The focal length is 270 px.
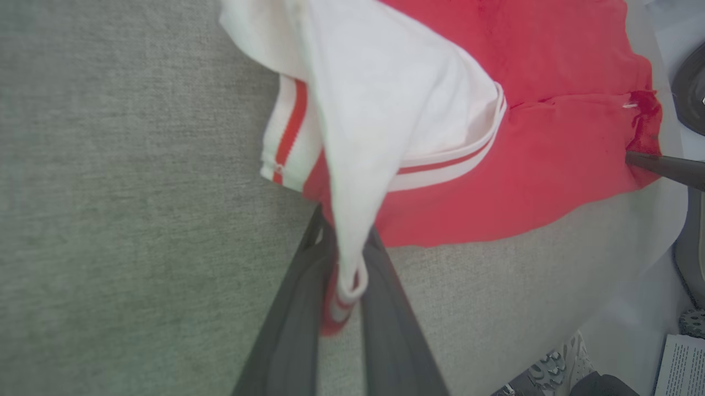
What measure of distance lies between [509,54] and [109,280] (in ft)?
0.836

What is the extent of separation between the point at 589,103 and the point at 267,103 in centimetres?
27.7

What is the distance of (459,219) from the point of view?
0.528ft

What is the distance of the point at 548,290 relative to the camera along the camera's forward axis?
0.679 feet

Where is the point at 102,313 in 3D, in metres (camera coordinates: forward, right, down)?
(0.090, -0.086, 0.044)

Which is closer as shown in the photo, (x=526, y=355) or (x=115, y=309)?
(x=115, y=309)

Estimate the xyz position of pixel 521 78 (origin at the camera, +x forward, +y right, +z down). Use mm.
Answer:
(193, 123, -79)

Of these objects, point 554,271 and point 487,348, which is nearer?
point 487,348

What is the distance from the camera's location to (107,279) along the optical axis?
0.091 m

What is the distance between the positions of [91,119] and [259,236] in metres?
0.073

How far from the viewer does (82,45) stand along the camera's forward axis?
9.4 centimetres

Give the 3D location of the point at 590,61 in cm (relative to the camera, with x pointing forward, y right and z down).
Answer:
(24.2, 22.2, -11.7)

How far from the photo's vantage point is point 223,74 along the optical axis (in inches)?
4.46

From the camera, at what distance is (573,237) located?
8.86 inches

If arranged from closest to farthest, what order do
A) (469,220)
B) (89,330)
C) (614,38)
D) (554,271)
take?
(89,330) < (469,220) < (554,271) < (614,38)

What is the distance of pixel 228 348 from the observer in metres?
0.105

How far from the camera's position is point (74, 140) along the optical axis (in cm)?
9.0

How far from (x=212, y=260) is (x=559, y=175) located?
245 mm

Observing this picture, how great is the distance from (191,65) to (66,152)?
0.054 meters

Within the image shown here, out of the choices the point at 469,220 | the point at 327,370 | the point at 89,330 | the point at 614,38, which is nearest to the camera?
the point at 89,330

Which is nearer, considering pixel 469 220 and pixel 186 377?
pixel 186 377

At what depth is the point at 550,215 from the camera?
0.674 ft

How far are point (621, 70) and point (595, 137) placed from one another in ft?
0.343
